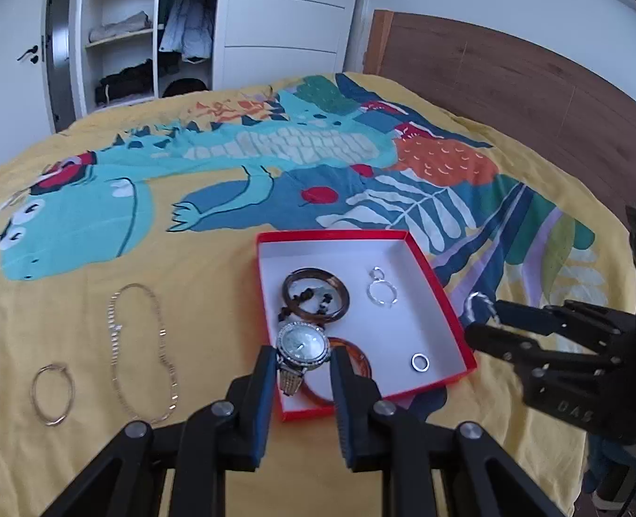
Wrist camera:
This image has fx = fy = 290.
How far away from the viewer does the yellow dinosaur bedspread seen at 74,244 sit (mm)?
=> Roughly 314 millimetres from the viewpoint.
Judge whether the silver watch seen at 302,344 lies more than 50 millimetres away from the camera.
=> yes
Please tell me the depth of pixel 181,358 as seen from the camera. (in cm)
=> Close to 24.4 centimetres.
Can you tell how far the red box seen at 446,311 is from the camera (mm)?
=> It's 306 millimetres away.
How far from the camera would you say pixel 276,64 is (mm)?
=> Estimated at 1236 millimetres.
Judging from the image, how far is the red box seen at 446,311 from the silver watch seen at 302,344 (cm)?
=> Roughly 24.3 centimetres.
